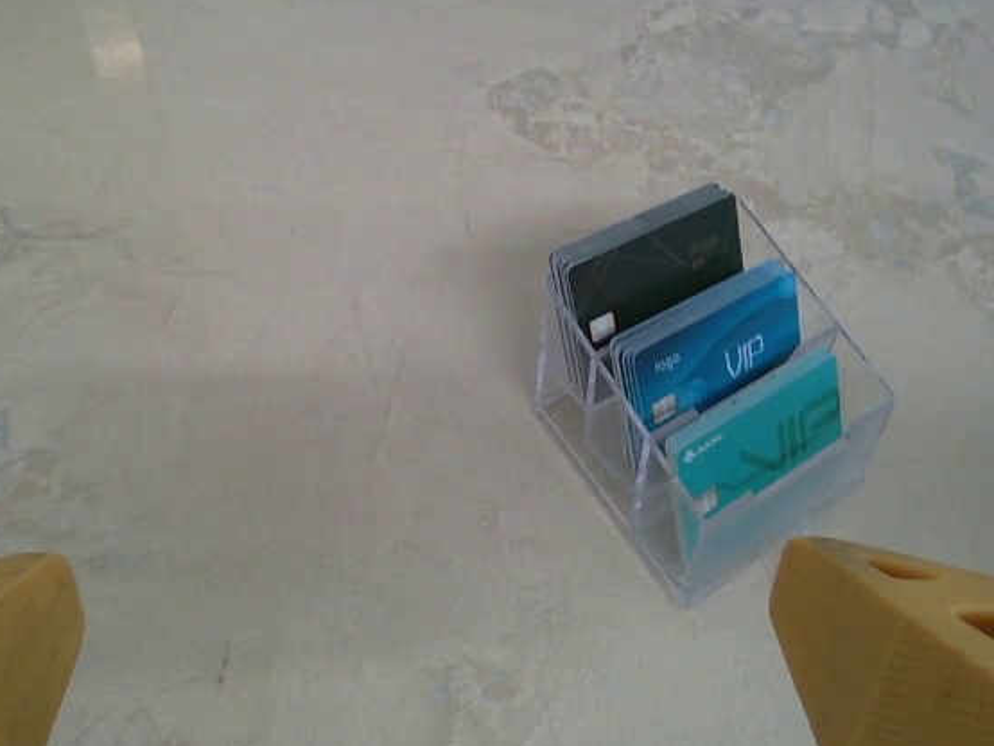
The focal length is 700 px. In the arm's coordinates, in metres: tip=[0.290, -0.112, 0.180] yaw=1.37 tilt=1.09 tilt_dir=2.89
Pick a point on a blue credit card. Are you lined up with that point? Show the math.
Blue credit card: at (756, 436)
Going straight down, the gripper lands at: (365, 725)
Offset right in the image ≈ 0.136 m
Offset up in the image ≈ 0.089 m
Image right, in the arm's axes = (cos(yaw), sin(yaw)) = (cos(1.37), sin(1.37)) = (0.199, 0.980)
Image up, in the arm's axes = (-sin(yaw), cos(yaw)) = (-0.980, 0.199)
Move = offset right · image right + offset up · image up = 0.136 · (0.199, 0.980) + 0.089 · (-0.980, 0.199) = (-0.060, 0.151) m
Goal = tip + move = (0.290, -0.112) + (-0.060, 0.151) = (0.230, 0.039) m
Distance to move = √((-0.060)² + 0.151²) = 0.162 m
Lined up (within 0.02 m)? 0.162 ≥ 0.02, so no
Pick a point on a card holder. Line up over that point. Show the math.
Card holder: at (693, 549)
Going straight down, the gripper lands at: (365, 725)
Offset right in the image ≈ 0.113 m
Offset up in the image ≈ 0.054 m
Image right, in the arm's axes = (cos(yaw), sin(yaw)) = (cos(1.37), sin(1.37)) = (0.199, 0.980)
Image up, in the arm's axes = (-sin(yaw), cos(yaw)) = (-0.980, 0.199)
Move = offset right · image right + offset up · image up = 0.113 · (0.199, 0.980) + 0.054 · (-0.980, 0.199) = (-0.030, 0.121) m
Goal = tip + move = (0.290, -0.112) + (-0.030, 0.121) = (0.260, 0.009) m
Distance to move = √((-0.030)² + 0.121²) = 0.125 m
Lined up before moving (within 0.02 m)? 0.125 ≥ 0.02, so no
